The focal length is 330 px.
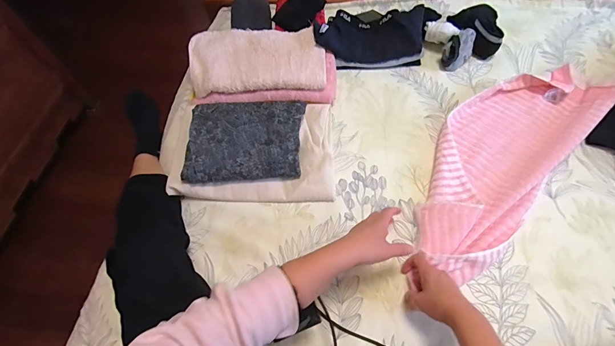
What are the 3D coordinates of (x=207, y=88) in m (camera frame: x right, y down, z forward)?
(-0.230, -0.193, 0.762)

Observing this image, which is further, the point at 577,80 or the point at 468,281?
the point at 577,80

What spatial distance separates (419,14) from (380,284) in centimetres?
65.7

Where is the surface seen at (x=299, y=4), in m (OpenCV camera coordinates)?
(-0.021, -0.461, 0.906)

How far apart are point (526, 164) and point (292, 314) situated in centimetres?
55.1

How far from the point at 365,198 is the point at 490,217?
22.4 cm

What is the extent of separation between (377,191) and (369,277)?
16.9 centimetres

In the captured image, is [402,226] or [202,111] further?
[202,111]

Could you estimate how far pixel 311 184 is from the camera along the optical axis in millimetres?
653

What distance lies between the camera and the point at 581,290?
1.804 ft

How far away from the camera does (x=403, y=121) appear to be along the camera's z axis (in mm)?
748

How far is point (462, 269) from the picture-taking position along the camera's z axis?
556mm

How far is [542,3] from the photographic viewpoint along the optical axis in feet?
3.010

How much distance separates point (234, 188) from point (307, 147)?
0.169 metres

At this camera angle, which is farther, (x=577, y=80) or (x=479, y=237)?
(x=577, y=80)

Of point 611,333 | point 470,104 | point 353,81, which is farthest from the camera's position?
point 353,81

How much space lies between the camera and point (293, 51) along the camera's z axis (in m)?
0.798

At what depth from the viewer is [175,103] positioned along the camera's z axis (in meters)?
0.875

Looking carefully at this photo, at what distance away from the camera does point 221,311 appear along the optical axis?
1.210 feet

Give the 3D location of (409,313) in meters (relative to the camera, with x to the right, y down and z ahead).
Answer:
(0.168, 0.233, 0.549)

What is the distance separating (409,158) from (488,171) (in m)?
0.153

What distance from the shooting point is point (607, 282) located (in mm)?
555

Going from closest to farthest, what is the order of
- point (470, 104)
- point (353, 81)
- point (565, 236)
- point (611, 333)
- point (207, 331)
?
point (207, 331) < point (611, 333) < point (565, 236) < point (470, 104) < point (353, 81)
